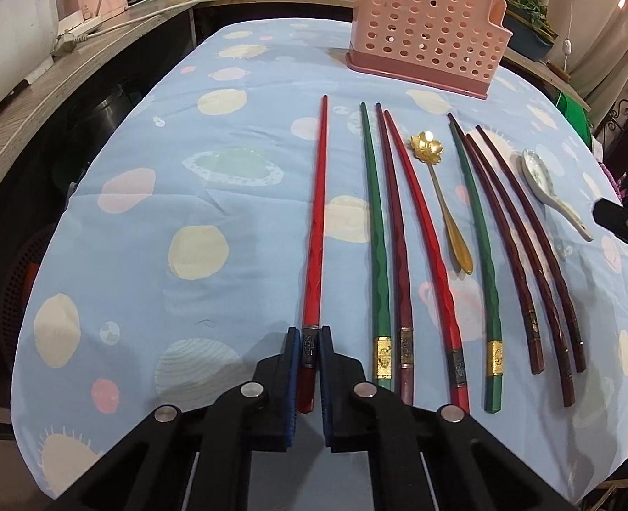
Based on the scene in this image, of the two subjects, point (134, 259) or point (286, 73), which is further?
point (286, 73)

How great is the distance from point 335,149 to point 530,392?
0.207m

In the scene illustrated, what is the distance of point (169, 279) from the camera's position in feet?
0.446

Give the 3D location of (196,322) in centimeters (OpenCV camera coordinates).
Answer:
(-5.8, 3.3, 12.7)

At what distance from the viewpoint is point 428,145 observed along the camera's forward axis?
0.630 ft

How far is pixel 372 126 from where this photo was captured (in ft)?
0.690

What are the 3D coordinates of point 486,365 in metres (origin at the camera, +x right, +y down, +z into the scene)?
(0.094, 0.059, 0.124)

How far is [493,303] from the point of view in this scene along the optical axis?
0.457ft

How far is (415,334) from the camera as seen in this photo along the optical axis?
0.433 ft

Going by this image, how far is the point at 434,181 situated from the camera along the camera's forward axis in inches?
7.28

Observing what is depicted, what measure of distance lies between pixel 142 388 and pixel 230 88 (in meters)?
0.258

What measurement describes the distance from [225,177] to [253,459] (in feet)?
0.531

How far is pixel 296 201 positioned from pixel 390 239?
0.060 metres

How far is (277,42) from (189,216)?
313 mm

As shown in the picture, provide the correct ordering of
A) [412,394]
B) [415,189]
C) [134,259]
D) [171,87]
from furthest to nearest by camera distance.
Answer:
[171,87], [415,189], [134,259], [412,394]

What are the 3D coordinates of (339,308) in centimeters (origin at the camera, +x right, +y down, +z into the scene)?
(1.3, 2.6, 13.6)

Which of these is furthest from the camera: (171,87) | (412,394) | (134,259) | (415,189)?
(171,87)

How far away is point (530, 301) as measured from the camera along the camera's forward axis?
140 millimetres

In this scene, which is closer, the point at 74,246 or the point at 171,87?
the point at 74,246

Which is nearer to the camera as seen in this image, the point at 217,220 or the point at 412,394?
the point at 412,394

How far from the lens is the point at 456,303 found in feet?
0.463

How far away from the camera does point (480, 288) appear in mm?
146

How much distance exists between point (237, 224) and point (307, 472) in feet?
0.438
